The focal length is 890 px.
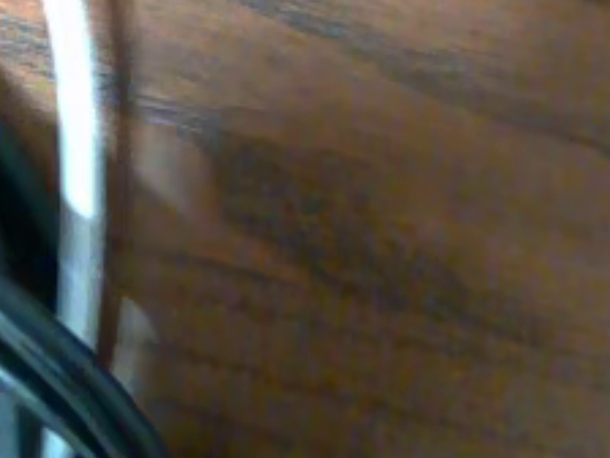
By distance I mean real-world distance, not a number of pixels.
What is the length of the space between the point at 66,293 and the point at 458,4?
0.05 meters

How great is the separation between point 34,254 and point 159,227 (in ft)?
0.05

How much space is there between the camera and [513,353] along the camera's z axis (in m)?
0.10

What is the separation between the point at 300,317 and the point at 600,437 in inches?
1.31

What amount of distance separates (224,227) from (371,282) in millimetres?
17

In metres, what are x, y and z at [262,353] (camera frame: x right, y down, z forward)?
(-0.005, 0.014, 0.096)

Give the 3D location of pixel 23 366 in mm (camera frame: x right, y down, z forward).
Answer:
(-29, 14, 87)

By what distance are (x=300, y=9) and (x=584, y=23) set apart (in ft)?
0.09

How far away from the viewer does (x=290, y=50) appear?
0.305 ft

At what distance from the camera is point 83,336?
94 mm

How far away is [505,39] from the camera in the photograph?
0.304 feet

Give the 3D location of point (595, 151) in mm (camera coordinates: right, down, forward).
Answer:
(28, -8, 94)

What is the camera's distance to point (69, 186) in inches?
3.66

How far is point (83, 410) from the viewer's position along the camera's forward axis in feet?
0.29

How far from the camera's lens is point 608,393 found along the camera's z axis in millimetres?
96

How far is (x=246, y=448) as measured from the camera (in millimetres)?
97

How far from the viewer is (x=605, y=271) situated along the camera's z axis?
0.10m

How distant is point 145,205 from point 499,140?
3.7 centimetres
